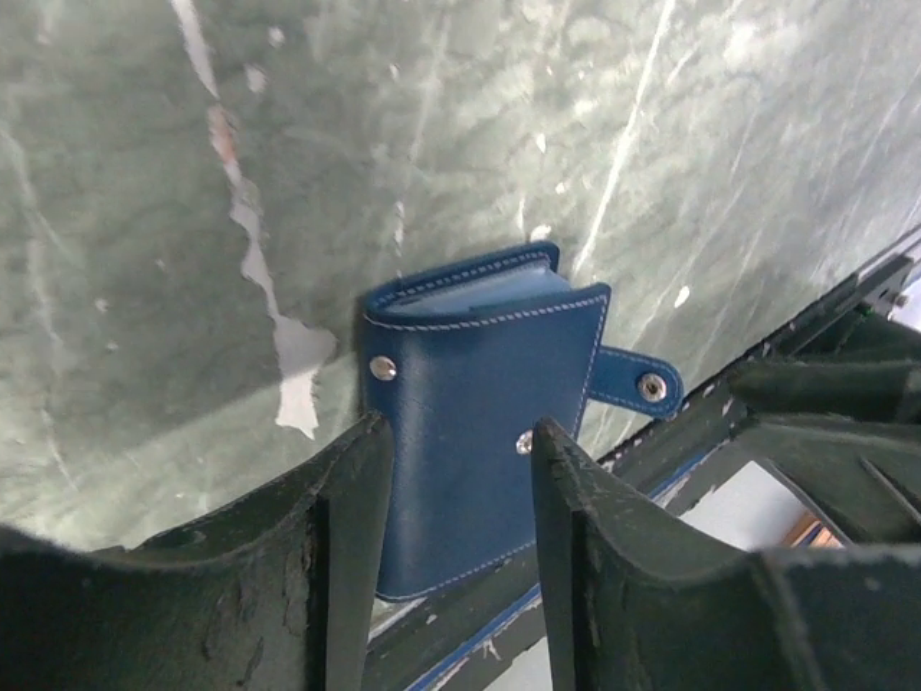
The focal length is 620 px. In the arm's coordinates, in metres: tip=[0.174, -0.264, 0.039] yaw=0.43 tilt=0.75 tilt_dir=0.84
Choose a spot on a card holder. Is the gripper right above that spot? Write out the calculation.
Card holder: at (485, 356)
Spot straight below the gripper: (415, 384)
Gap right in the image: about 0.021 m
Gap up in the image: about 0.000 m
Image right, in the arm's axes = (cos(yaw), sin(yaw)) = (cos(0.43), sin(0.43)) = (0.909, 0.417)
Image up, in the arm's axes = (-sin(yaw), cos(yaw)) = (-0.417, 0.909)
Move = gap right * image right + gap up * image up = 0.021 * (0.909, 0.417) + 0.000 * (-0.417, 0.909) = (0.019, 0.009) m
New position = tip + move = (0.174, -0.264) + (0.019, 0.009) = (0.193, -0.255) m
Distance to move = sqrt(0.019^2 + 0.009^2) = 0.021 m
Lined up (within 0.02 m)? 0.021 >= 0.02, so no
